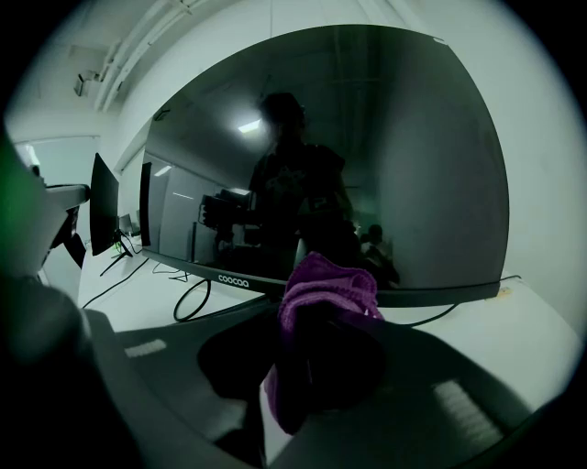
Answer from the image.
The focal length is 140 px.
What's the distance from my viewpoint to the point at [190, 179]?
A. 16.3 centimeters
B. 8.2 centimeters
A.
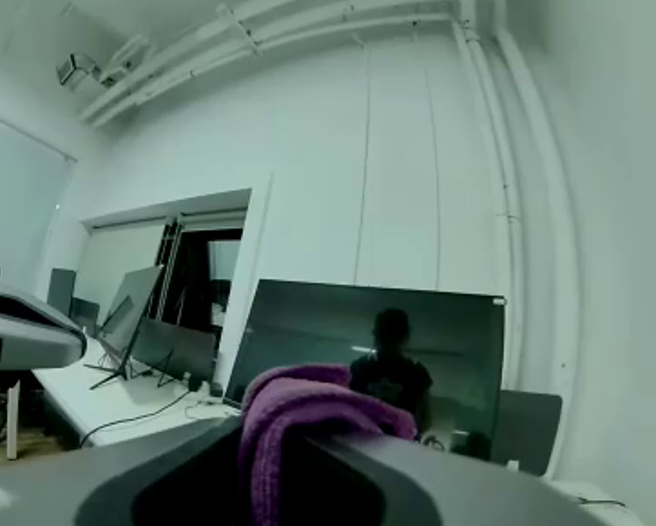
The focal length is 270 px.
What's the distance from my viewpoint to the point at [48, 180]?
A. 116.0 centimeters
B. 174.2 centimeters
B.
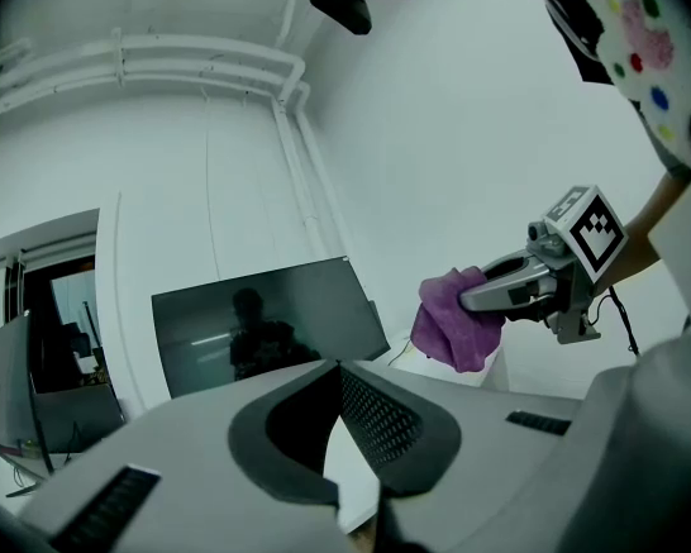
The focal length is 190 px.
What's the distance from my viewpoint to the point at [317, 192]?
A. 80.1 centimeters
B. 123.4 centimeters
B.
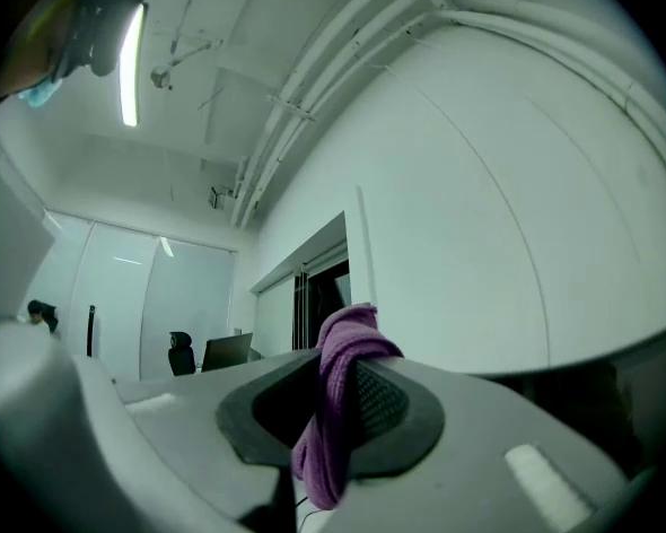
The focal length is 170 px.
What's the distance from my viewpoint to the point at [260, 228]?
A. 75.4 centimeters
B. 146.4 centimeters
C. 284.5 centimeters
C.
